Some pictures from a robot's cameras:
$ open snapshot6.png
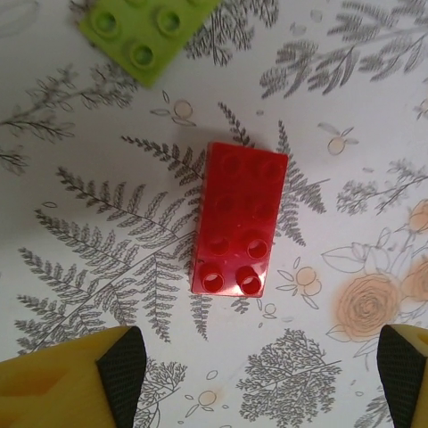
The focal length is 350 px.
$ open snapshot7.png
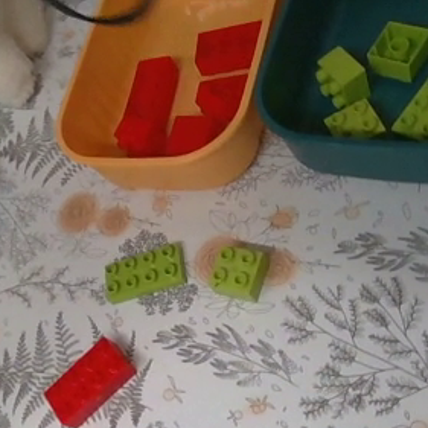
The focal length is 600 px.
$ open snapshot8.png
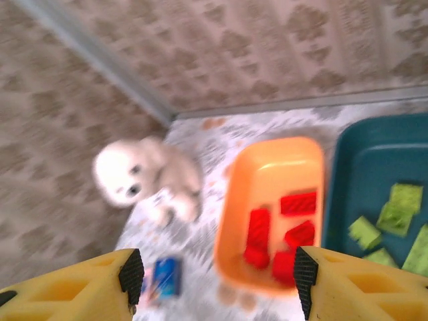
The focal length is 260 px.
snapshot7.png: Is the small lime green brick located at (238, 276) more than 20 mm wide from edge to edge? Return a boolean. True
